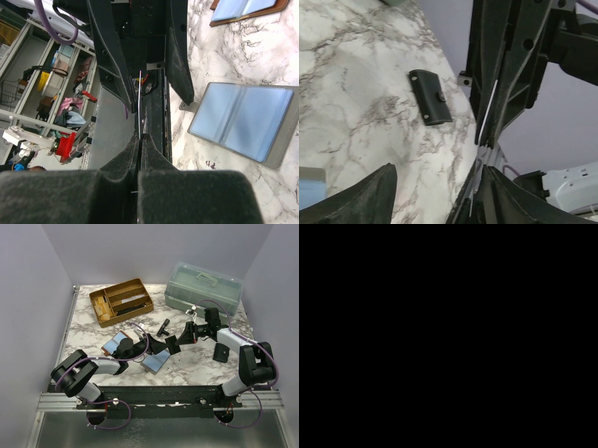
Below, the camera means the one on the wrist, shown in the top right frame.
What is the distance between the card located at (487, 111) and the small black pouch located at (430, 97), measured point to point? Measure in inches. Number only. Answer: 11.6
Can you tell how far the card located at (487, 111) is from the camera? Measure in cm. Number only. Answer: 17.9
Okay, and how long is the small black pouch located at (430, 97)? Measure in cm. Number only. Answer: 10.7
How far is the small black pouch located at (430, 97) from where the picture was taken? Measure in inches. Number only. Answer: 18.2
